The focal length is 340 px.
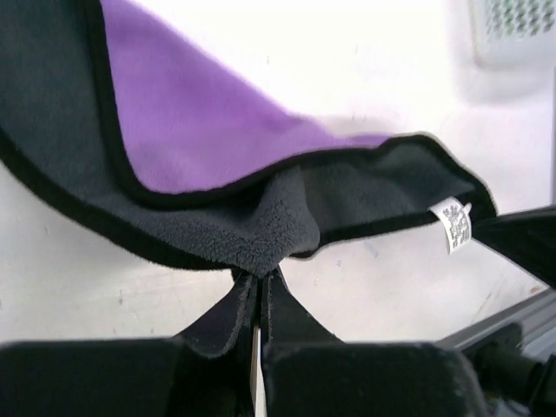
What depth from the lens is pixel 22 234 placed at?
0.195 meters

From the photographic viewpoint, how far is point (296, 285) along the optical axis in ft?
0.989

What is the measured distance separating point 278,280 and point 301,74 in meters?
0.224

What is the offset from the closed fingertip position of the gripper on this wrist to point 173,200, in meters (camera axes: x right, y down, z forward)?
(-0.055, -0.031, 0.045)

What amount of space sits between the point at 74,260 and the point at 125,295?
0.130 ft

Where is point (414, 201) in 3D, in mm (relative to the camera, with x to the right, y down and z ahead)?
(93, -7, 240)

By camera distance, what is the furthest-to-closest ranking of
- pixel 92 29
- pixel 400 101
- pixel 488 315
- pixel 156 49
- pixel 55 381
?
pixel 488 315 → pixel 400 101 → pixel 156 49 → pixel 92 29 → pixel 55 381

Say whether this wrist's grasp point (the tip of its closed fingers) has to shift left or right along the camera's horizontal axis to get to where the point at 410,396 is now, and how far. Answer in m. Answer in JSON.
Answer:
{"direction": "right", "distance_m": 0.020}

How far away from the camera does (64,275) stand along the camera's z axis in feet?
0.680

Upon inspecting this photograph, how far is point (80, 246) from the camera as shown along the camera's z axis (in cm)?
21.1

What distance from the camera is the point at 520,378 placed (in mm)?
413

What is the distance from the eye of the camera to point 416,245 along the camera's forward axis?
0.389 meters

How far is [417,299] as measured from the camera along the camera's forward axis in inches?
15.58

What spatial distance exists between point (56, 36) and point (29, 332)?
0.174 m

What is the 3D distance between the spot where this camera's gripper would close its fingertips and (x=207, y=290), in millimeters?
125

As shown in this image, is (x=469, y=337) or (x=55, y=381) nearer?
(x=55, y=381)

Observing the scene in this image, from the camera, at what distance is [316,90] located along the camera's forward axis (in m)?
0.301

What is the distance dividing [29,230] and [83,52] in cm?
11.0

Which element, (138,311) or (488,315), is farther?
(488,315)

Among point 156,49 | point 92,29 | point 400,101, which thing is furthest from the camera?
point 400,101

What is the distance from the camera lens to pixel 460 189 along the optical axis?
0.816 ft

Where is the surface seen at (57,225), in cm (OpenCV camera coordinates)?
(-13.7, 0.9, 20.4)

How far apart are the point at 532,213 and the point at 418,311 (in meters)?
0.201

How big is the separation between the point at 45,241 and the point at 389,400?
9.02 inches

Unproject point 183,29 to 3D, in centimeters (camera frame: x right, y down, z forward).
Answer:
(-7.0, -12.8, 23.6)

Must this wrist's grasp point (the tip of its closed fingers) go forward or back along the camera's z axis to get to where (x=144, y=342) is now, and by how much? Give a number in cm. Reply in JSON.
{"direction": "back", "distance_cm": 11.5}

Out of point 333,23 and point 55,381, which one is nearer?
point 55,381
